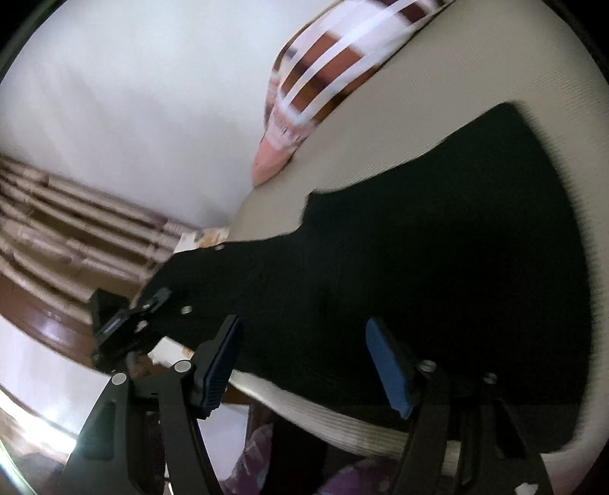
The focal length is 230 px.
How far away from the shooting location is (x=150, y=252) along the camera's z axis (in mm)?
1064

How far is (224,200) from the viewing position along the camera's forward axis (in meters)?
0.98

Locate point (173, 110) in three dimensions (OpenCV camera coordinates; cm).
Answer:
(-40.4, -46.9, 55.4)

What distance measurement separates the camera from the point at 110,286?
95.4cm

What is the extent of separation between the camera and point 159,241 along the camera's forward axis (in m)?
1.08

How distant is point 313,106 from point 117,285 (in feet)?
4.14

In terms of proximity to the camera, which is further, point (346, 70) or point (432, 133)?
point (346, 70)

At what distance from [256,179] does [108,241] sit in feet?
3.29

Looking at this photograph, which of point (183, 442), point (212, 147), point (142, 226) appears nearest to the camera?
point (183, 442)

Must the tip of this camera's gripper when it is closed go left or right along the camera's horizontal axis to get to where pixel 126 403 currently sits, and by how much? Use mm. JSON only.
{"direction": "left", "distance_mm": 56}

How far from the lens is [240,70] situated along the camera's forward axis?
0.44 metres

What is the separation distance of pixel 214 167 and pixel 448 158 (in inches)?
32.84

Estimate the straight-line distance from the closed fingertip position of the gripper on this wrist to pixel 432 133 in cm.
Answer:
18.5

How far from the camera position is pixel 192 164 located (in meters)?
0.79

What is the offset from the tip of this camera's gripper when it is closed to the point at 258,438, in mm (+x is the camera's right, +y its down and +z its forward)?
(-58, 208, 118)

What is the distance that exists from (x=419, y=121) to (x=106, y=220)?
4.554 feet

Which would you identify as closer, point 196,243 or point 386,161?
point 386,161

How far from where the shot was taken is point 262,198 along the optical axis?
0.59 m

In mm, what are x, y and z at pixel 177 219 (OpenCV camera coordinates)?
(-694, -219, 1184)

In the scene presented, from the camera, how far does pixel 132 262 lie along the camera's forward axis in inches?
40.03

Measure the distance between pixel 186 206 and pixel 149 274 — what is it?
41.3 centimetres

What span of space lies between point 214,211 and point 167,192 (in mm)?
260

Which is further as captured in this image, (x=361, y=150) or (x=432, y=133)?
(x=361, y=150)

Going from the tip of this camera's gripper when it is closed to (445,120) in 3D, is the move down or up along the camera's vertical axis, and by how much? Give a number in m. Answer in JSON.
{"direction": "up", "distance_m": 0.155}

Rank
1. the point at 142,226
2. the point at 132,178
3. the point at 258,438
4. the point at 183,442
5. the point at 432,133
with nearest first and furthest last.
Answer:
the point at 183,442 → the point at 432,133 → the point at 258,438 → the point at 132,178 → the point at 142,226

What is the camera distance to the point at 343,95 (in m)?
0.30

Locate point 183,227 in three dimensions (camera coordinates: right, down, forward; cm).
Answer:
(-64.7, -17.4, 117.4)
